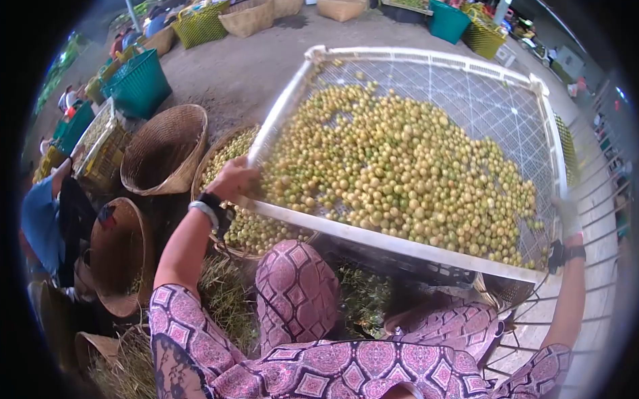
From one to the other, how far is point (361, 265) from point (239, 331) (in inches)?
20.25

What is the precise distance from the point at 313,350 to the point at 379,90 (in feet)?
1.930

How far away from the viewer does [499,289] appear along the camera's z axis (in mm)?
647

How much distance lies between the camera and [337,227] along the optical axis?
14.47 inches

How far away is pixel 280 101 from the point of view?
54.5 cm

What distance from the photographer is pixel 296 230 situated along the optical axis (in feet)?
2.013

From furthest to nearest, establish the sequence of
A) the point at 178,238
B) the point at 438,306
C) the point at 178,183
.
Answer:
the point at 178,183, the point at 438,306, the point at 178,238

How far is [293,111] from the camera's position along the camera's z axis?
1.752ft

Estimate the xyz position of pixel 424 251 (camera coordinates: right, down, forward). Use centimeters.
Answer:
(17.8, 8.7, 31.0)

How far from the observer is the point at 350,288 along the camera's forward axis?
705 mm

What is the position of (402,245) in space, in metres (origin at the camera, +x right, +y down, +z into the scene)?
(0.143, 0.078, 0.328)

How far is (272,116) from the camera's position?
20.59 inches

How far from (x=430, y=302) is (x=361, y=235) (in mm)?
475

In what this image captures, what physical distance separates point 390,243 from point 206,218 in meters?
0.331

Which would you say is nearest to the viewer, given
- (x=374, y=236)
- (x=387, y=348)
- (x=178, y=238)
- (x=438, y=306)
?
(x=387, y=348)

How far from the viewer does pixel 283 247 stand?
1.142 ft

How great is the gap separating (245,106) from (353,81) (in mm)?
774

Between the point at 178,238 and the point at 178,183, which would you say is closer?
the point at 178,238

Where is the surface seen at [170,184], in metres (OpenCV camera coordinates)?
(-0.610, -0.069, 0.680)

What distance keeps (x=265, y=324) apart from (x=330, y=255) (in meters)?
0.471

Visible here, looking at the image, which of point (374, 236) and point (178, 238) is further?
point (374, 236)

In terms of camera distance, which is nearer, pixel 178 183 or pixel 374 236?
pixel 374 236

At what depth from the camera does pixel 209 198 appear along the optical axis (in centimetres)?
35.9
